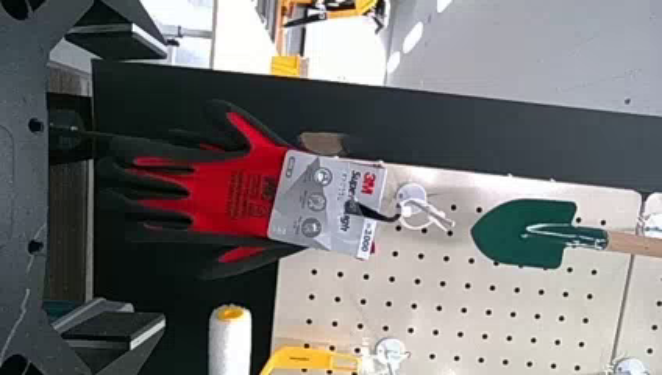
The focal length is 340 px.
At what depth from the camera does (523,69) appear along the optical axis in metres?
2.374

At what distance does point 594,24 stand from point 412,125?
8.592ft

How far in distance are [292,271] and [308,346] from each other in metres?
0.091

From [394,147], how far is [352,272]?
0.523 ft

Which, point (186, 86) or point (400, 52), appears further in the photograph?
point (400, 52)

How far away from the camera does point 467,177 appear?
0.370m

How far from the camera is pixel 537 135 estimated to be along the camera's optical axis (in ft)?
1.359

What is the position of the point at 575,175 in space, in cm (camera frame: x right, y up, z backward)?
(30.4, 1.3, -41.8)

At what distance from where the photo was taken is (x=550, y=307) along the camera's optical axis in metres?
0.388

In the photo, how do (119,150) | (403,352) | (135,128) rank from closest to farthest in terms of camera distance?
(119,150)
(403,352)
(135,128)

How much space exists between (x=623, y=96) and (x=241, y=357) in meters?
2.792

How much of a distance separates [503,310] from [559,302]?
67mm

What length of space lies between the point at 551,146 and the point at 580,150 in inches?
1.41

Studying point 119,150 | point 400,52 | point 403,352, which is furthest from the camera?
point 400,52

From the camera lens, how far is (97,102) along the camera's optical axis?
41.4 cm

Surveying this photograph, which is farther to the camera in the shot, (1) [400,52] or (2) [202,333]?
(1) [400,52]

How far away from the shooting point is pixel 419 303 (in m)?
0.383

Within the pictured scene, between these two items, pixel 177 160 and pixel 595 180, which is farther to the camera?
pixel 595 180

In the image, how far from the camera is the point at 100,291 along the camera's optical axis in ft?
1.444

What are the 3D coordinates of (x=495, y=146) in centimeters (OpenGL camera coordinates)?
(20.3, 5.0, -41.6)

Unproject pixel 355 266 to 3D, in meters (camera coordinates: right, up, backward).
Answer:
(0.026, -0.089, -0.376)

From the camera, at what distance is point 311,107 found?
1.359ft

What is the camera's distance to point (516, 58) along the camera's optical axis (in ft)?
7.828
